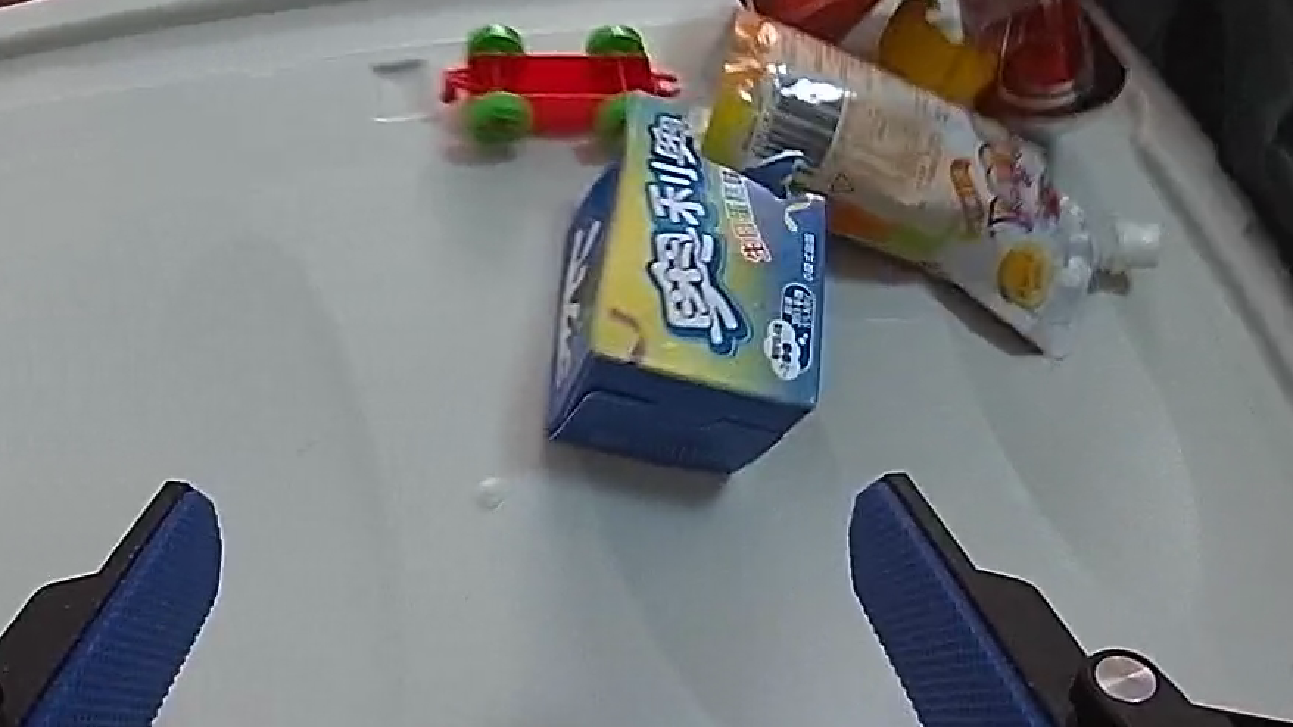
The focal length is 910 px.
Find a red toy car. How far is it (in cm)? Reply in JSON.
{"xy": [513, 89], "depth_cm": 27.4}
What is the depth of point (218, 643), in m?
0.182
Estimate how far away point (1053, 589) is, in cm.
20.1
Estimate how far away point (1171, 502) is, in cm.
21.6
